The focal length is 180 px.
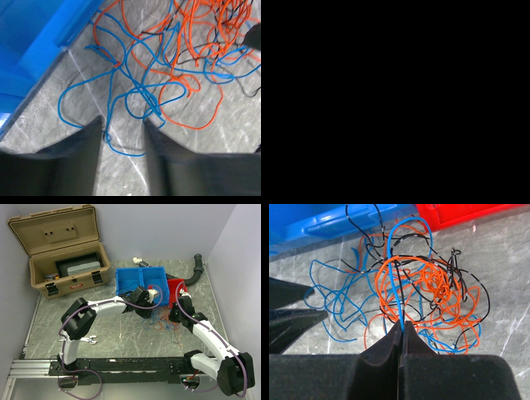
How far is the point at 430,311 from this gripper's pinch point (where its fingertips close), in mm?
71

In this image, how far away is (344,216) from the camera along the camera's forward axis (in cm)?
16.7

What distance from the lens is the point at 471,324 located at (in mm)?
196

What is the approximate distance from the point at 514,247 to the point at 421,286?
106 millimetres

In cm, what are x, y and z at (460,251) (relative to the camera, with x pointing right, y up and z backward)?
(6.8, 5.6, -19.1)

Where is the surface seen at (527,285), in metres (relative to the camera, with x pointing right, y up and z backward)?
(0.135, 0.017, -0.176)

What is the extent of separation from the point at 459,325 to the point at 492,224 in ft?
0.381

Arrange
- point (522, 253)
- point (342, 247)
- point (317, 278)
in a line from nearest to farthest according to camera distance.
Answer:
point (522, 253)
point (342, 247)
point (317, 278)

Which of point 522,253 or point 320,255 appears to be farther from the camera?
point 320,255

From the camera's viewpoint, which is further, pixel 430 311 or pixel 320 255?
pixel 320 255

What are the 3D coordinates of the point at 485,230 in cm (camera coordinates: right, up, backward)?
(9.0, 7.5, -17.9)

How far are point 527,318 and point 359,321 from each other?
20.7 cm

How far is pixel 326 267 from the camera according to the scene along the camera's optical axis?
0.822 feet

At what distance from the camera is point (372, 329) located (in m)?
0.246

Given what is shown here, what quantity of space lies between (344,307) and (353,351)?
6.5 centimetres

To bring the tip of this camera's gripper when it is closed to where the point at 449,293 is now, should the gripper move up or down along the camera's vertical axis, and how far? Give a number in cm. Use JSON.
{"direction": "up", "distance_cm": 2.7}

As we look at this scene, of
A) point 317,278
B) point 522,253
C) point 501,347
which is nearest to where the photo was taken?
point 522,253

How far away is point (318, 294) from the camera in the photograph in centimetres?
26.4

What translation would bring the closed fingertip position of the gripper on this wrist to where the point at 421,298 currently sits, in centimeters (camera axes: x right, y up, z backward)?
(2.3, 2.2, -6.6)

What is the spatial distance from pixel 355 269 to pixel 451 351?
16.2cm

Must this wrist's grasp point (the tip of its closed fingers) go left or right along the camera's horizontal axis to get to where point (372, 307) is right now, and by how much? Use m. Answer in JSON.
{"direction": "left", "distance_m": 0.039}

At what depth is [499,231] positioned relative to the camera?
0.175 metres

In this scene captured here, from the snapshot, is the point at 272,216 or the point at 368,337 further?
the point at 368,337

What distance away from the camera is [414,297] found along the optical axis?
0.218 meters

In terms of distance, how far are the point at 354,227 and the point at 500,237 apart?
15.3 centimetres

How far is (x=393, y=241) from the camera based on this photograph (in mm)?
213

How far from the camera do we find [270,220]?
0.181 meters
